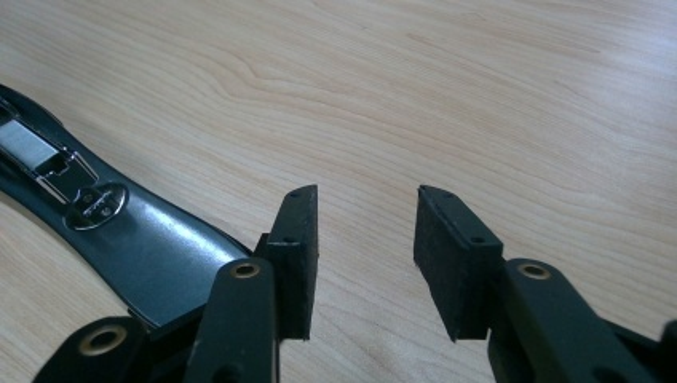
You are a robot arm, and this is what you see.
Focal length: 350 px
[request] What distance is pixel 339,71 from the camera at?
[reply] 25.3 cm
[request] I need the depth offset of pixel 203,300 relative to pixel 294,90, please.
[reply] -9.7 cm
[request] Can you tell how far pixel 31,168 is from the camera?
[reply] 14.5 cm
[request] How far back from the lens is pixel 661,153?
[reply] 21.4 cm
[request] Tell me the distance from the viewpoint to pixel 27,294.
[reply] 15.7 cm
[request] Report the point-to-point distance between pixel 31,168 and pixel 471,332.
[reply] 17.8 cm
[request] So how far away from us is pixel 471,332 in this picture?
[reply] 7.6 cm
